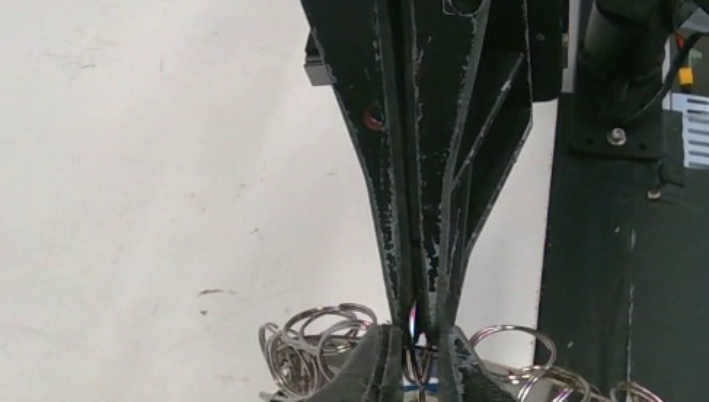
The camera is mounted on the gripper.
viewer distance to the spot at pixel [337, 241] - 46.8 cm.
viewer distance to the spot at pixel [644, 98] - 48.1 cm.
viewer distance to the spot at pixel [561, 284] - 42.2 cm.
